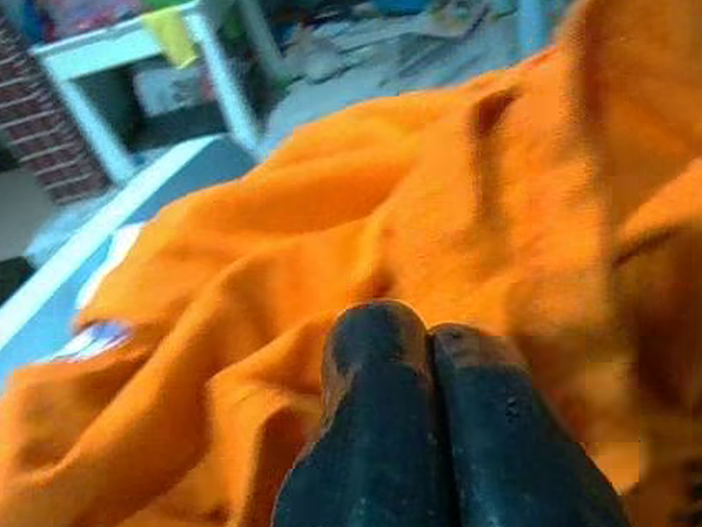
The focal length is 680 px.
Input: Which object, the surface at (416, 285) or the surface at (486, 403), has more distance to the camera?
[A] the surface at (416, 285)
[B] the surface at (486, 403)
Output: A
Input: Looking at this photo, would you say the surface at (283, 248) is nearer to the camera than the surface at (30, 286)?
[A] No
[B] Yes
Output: B
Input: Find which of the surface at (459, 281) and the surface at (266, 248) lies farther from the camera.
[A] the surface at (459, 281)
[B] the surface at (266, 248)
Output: B
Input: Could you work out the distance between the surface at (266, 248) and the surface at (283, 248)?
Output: 7 millimeters
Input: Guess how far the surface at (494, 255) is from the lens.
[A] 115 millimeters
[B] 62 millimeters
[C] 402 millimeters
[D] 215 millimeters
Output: A
